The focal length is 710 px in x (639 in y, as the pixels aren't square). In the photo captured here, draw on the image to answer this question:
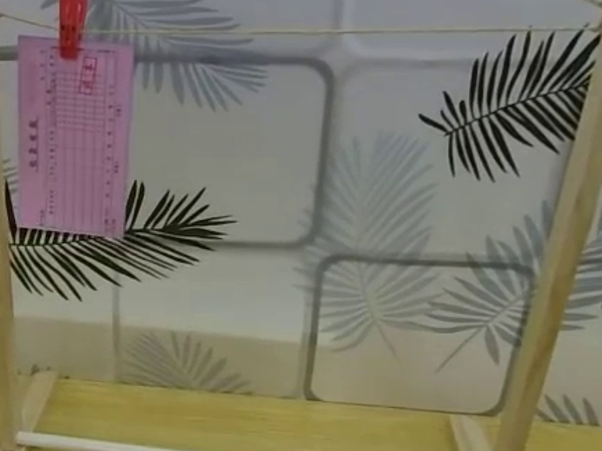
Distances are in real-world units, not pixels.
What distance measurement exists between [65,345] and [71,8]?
42.7 centimetres

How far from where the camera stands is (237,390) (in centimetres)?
75.8

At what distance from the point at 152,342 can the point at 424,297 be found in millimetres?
269

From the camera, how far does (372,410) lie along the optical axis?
2.486 feet

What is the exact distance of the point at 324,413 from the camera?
2.450ft

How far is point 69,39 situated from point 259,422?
46.2 centimetres

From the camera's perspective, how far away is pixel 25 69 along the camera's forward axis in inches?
18.79

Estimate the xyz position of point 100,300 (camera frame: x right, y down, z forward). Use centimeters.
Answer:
(-20.2, 8.4, 70.2)

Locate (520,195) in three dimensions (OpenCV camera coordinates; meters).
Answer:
(0.181, -0.030, 0.668)

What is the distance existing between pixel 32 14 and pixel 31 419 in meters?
0.43

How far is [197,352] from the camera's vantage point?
0.73 metres

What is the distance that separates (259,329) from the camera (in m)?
0.72

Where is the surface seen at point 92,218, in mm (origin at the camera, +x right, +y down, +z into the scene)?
(-157, -6, 522)

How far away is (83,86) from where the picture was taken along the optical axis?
477 mm

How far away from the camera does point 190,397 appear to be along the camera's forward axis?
74.8 cm

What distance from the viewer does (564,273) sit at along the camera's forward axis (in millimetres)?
536

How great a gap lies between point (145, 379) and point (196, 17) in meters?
0.42
